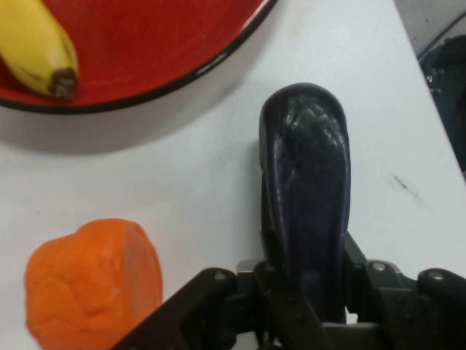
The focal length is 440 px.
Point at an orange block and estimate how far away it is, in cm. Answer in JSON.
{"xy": [95, 278], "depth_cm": 19.4}
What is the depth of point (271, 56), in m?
0.255
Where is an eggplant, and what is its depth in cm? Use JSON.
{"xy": [304, 142], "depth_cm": 16.1}
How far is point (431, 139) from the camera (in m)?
0.248
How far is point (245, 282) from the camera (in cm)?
14.2
